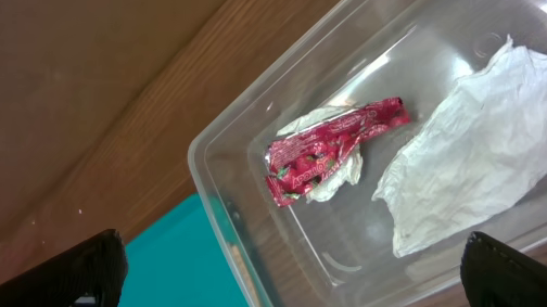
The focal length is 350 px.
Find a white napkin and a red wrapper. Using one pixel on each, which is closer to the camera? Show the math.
White napkin: at (516, 113), depth ~ 26.2 cm
Red wrapper: at (308, 155), depth ~ 31.4 cm
Compare the depths: 26.2 < 31.4
Answer: white napkin
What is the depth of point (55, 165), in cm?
58.3
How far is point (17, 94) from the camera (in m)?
0.413
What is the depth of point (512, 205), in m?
0.250
